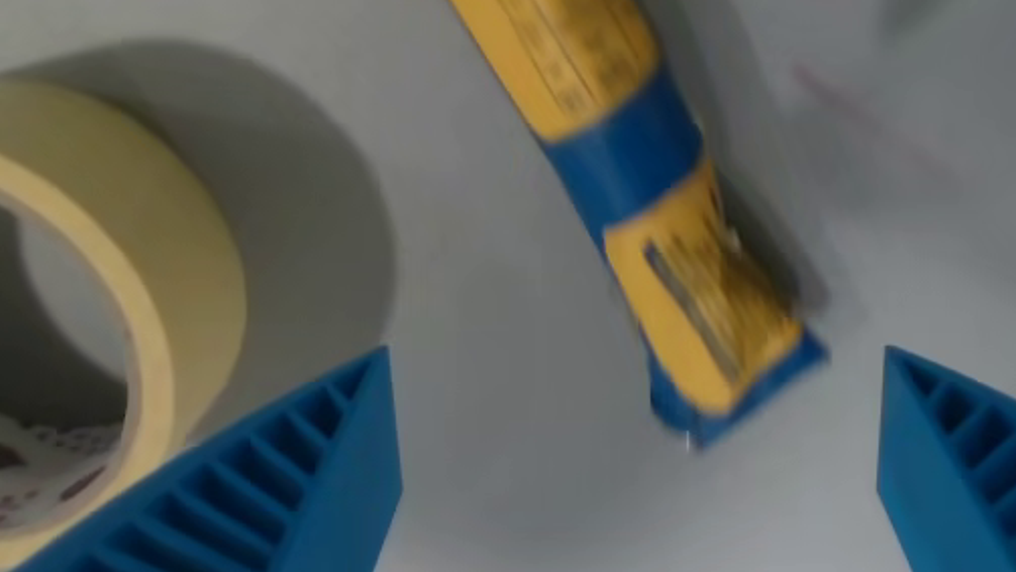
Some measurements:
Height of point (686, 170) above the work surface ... 28 mm.
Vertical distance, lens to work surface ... 275 mm.
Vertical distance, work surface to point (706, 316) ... 31 mm.
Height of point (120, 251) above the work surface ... 48 mm.
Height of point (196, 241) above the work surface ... 19 mm.
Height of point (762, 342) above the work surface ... 26 mm.
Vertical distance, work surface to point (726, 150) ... 0 mm.
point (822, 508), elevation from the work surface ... 0 mm.
